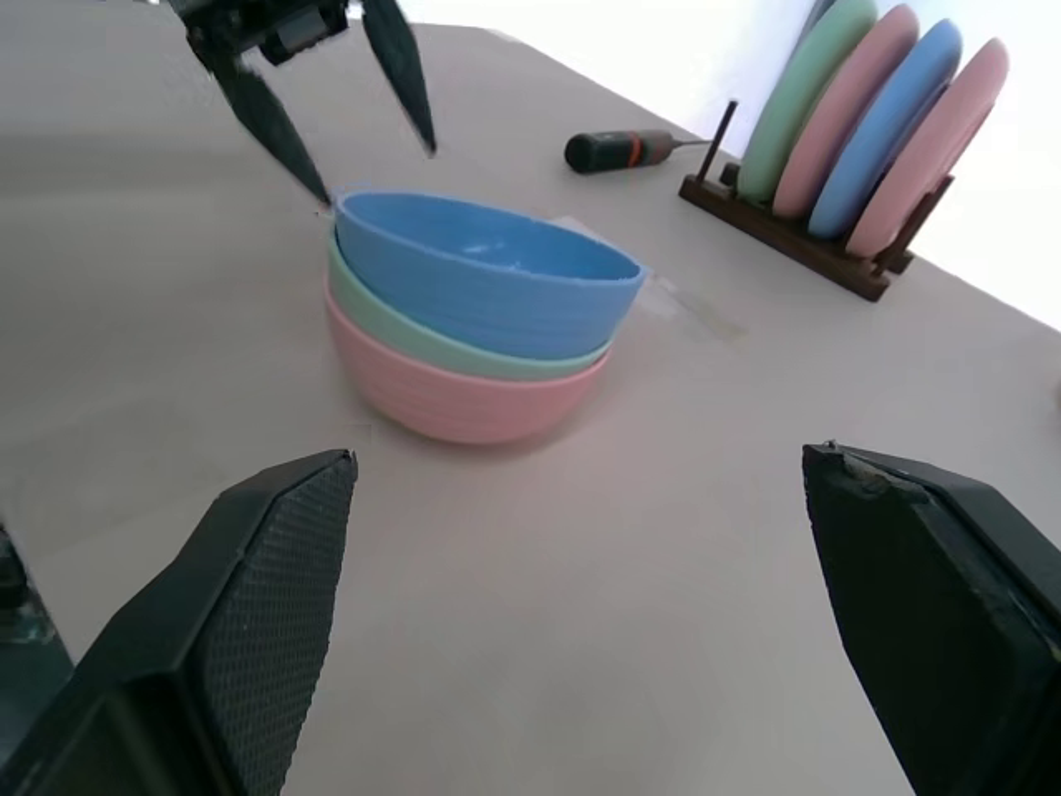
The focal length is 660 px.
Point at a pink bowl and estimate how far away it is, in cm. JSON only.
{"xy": [443, 405], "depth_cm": 26.2}
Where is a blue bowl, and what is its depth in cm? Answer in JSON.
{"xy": [518, 286], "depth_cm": 23.0}
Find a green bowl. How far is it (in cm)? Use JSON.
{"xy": [395, 330], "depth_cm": 24.7}
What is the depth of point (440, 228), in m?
0.317
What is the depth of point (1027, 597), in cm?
6.0
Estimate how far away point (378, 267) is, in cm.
24.1
